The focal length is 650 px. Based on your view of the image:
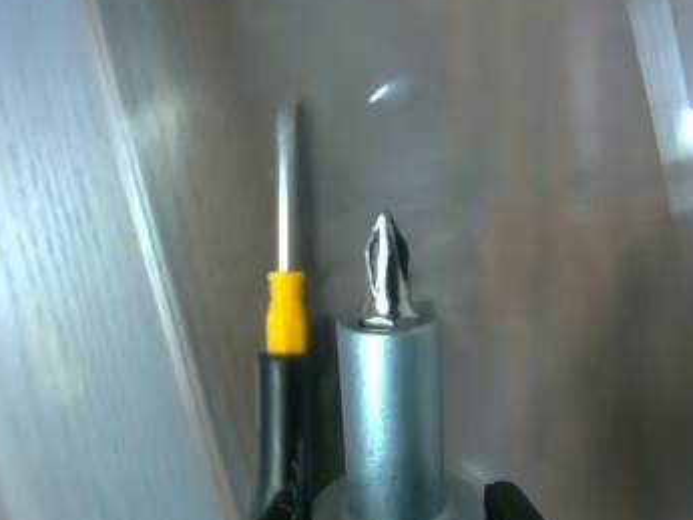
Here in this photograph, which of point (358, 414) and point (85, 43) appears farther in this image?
point (85, 43)

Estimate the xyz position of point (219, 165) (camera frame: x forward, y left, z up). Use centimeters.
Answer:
(20.7, 3.9, 2.9)

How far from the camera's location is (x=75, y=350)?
0.21 metres

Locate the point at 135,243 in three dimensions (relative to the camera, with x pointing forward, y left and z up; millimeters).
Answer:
(209, 65, 5)

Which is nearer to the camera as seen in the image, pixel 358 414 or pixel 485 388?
pixel 358 414

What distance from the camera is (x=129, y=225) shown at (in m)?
0.21

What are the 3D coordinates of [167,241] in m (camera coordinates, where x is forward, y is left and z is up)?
(0.208, 0.055, 0.005)

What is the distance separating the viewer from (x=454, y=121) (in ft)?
0.67

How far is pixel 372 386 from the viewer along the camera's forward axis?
7.7 cm

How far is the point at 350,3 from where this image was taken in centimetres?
20.5

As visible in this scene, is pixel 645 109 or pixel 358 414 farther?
pixel 645 109

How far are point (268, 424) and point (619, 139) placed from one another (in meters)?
0.14

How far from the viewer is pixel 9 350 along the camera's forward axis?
0.21 meters

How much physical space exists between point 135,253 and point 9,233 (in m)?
0.04

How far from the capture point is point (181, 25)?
207mm

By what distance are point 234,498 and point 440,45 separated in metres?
0.16

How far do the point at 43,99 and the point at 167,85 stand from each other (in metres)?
0.04

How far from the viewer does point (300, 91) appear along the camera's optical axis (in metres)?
0.21

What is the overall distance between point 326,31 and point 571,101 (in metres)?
0.08

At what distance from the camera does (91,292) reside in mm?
209

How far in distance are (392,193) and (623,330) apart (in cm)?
8.7
